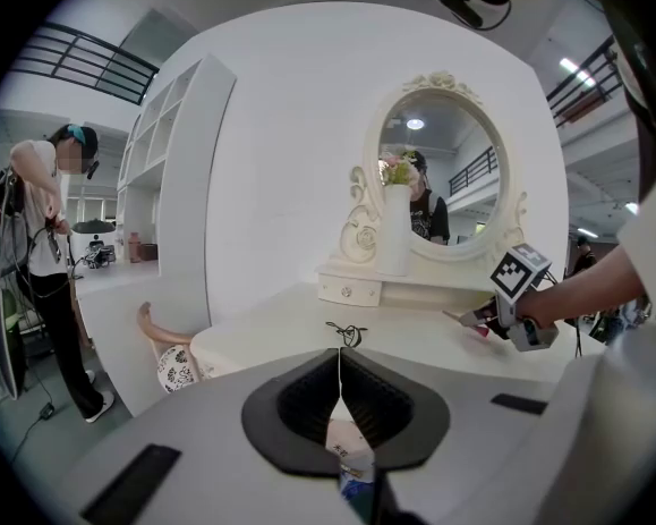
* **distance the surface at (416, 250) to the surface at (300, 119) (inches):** 26.1
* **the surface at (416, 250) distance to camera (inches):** 19.1
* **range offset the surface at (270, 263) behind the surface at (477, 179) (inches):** 9.9
